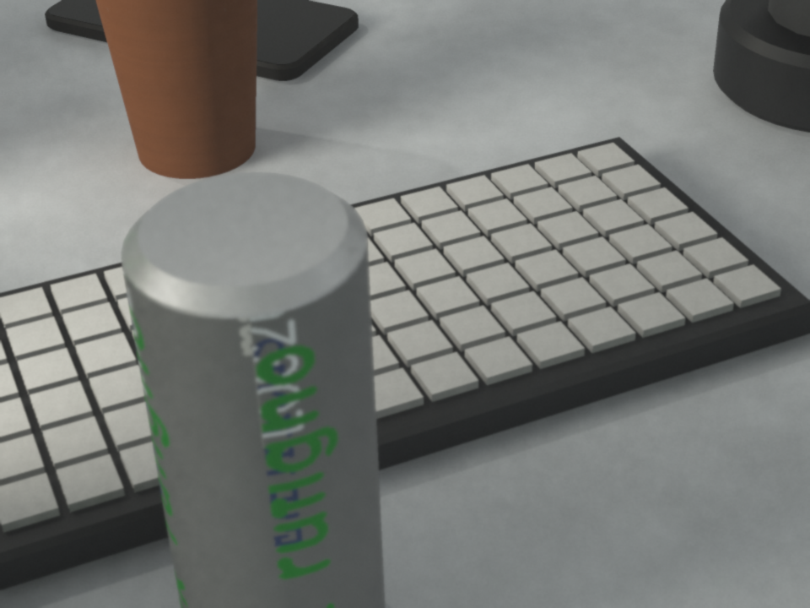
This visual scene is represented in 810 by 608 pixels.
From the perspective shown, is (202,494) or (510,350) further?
(510,350)

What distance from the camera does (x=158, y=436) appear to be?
32.1 centimetres

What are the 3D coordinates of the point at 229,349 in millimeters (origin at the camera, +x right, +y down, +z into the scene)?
(-36, 9, 291)

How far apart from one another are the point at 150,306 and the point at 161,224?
2.2cm

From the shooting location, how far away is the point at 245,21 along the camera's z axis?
1.815 feet

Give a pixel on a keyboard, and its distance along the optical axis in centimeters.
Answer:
(451,336), 46.7 centimeters

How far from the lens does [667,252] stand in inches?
19.87

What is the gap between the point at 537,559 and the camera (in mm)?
407

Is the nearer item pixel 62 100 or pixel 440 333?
pixel 440 333

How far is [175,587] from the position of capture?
40.2 centimetres

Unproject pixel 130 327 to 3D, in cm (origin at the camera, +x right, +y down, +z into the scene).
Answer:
(-9.2, 0.8, 47.4)

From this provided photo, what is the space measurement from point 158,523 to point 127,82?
0.712 ft

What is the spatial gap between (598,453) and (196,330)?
0.618 ft

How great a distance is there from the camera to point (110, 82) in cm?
65.5

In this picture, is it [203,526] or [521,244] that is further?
[521,244]

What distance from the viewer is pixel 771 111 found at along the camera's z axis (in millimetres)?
601

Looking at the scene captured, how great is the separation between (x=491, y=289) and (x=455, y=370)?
4.6 cm

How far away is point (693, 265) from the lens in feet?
1.638
